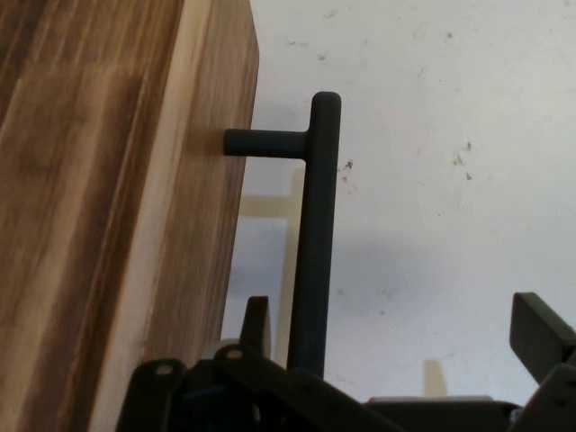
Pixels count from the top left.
How far back from the lens is pixel (490,125)?
32.9 cm
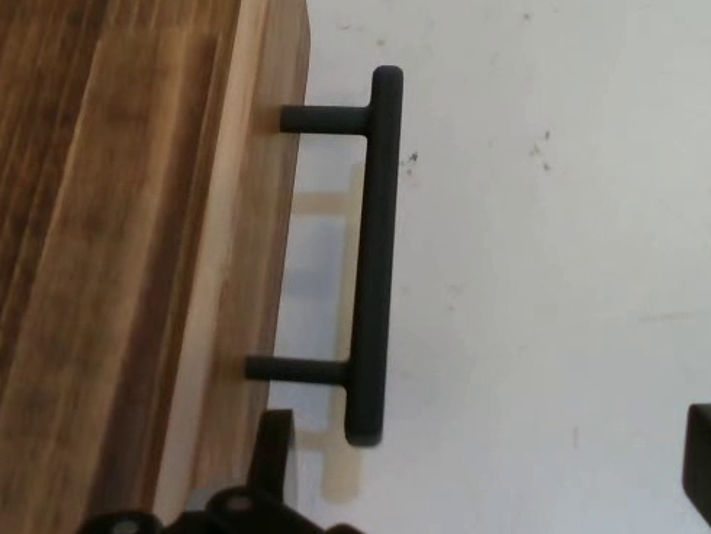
How far back from the lens is pixel (653,7)?
50.8 cm
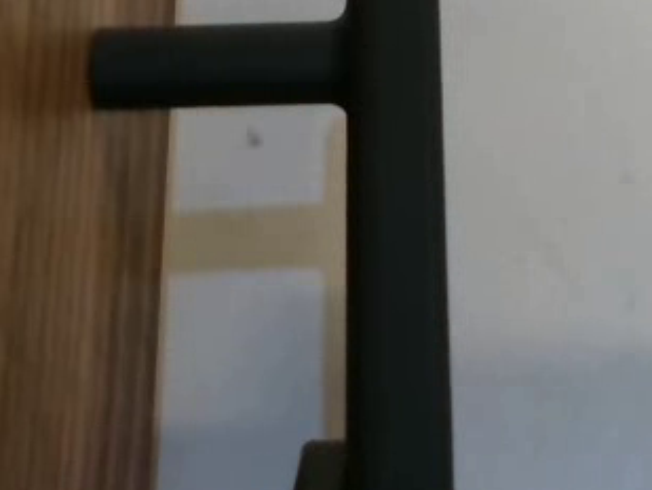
How far back from the lens is pixel (646,317)?
24.6 cm
